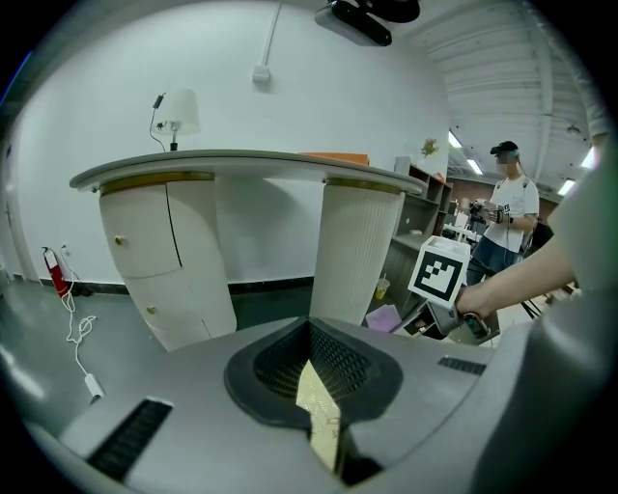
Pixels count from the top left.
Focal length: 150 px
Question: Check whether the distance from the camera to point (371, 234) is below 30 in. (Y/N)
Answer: Y

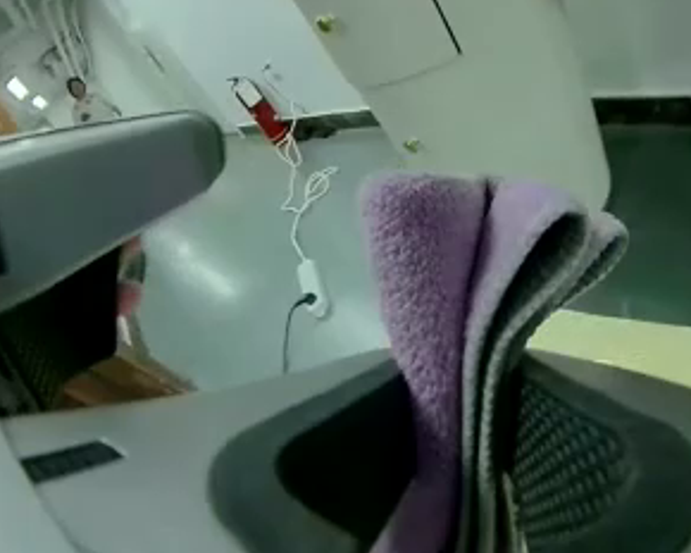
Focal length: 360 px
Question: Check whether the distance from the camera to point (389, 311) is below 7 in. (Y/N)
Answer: Y

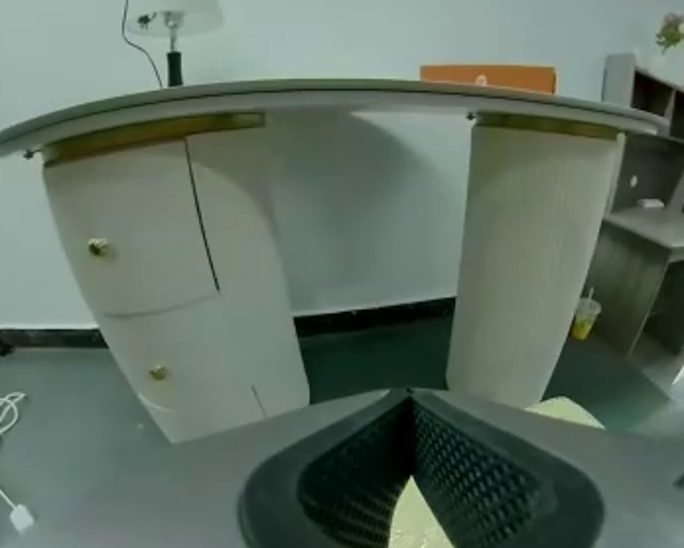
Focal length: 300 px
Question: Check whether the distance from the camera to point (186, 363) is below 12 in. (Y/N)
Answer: N

